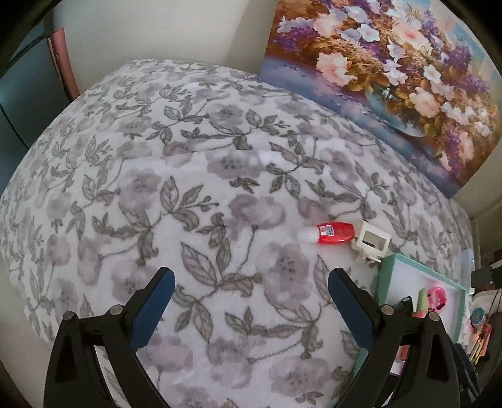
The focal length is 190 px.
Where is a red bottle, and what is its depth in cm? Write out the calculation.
Pixel: (328, 233)
Endpoints: (326, 222), (326, 243)
Size in pixels = 243 - 222 = 21 px
Actual size ≈ 2.5 cm
Distance = focal length * actual size / size in pixels = 190 * 2.5 / 21 = 22.6 cm
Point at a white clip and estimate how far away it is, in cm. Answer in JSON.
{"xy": [372, 241], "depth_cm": 20.6}
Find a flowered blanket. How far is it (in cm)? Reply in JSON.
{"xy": [197, 170], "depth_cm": 24.4}
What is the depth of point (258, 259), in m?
0.208
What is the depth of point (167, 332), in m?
0.162
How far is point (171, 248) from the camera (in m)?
0.201
